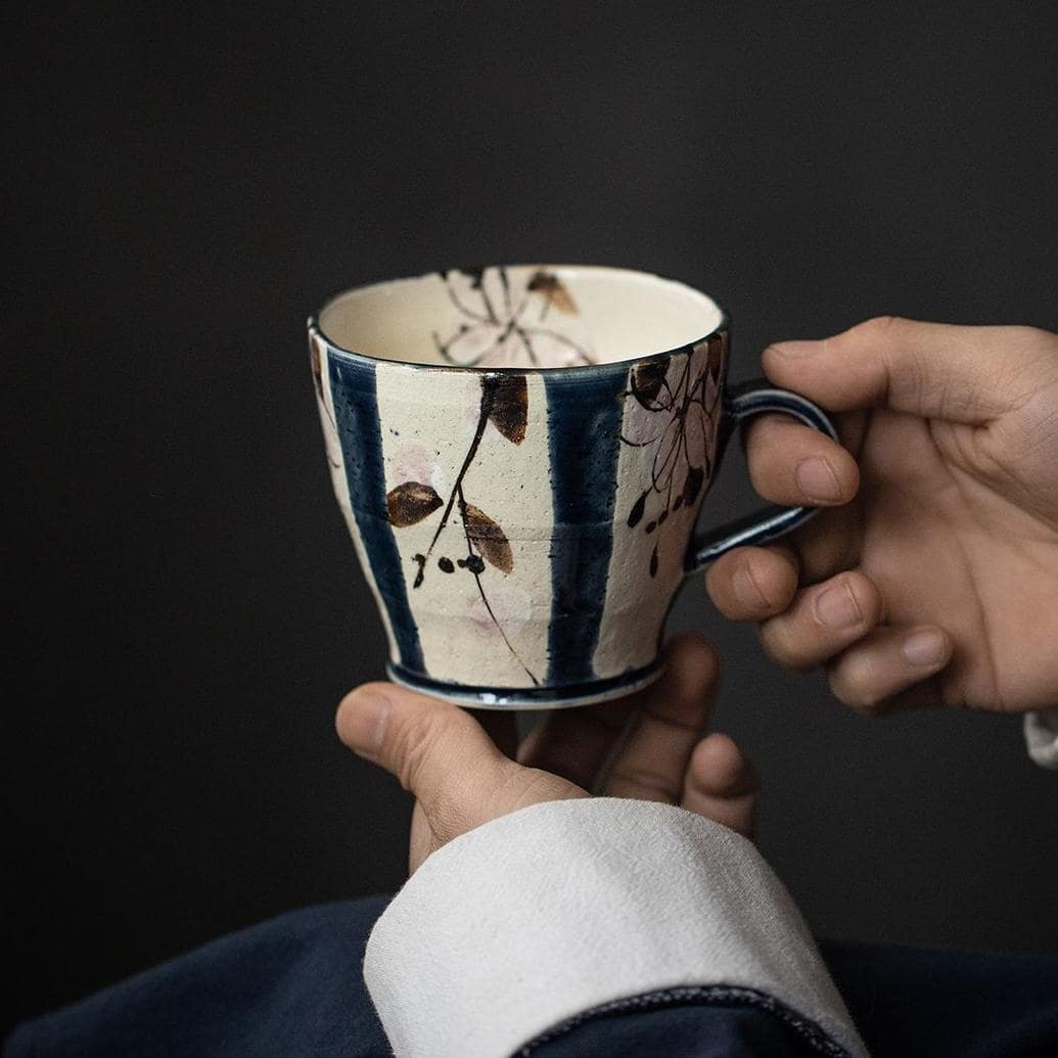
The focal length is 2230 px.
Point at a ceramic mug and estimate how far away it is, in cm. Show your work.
Position in the image: (534, 469)
Endpoints: (520, 266), (546, 705)
Size in the image = √((546 - 520)² + (705 - 266)²) = 440 px
Actual size ≈ 9.4 cm
Depth = focal length · actual size / size in the image = 2230 · 9.4 / 440 = 47.6 cm
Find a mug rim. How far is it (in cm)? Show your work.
Position in the image: (537, 368)
Endpoints: (311, 333), (730, 321)
Size in the image = √((730 - 311)² + (333 - 321)²) = 419 px
Actual size ≈ 8.6 cm
Depth = focal length · actual size / size in the image = 2230 · 8.6 / 419 = 45.8 cm
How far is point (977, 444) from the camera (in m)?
0.561
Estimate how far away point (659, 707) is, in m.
0.578
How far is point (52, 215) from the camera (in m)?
0.686
